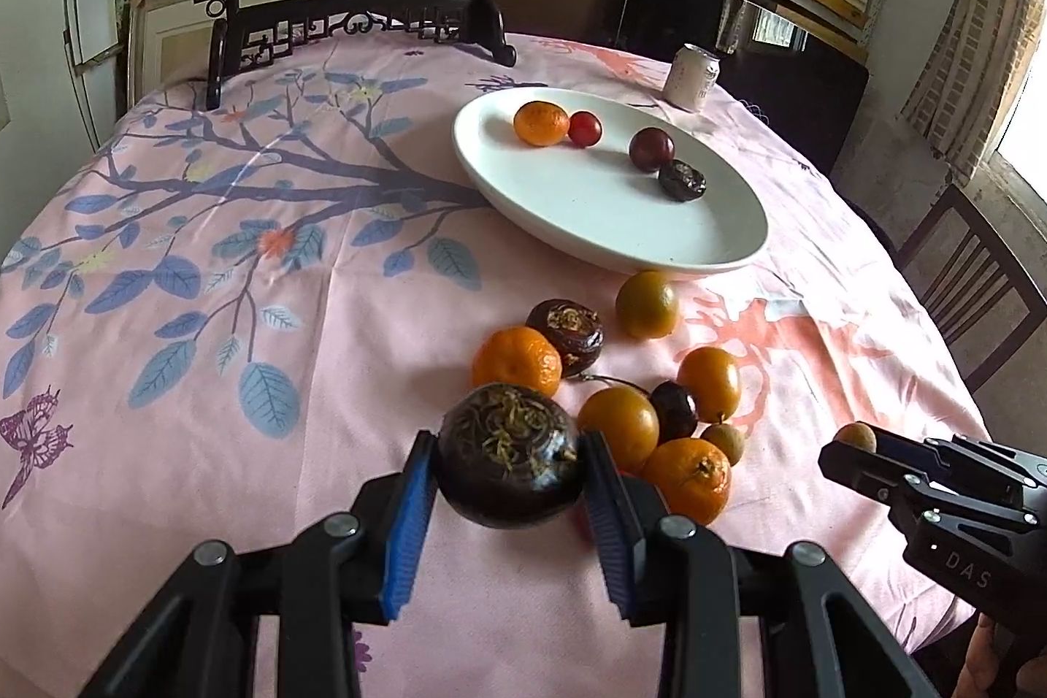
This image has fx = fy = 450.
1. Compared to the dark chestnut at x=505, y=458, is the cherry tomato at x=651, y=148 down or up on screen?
up
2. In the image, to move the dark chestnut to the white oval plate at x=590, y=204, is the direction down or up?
up
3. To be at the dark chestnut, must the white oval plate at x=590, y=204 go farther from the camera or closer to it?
closer
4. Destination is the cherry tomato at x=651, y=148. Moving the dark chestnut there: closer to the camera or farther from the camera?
farther
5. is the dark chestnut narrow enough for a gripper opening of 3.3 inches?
yes
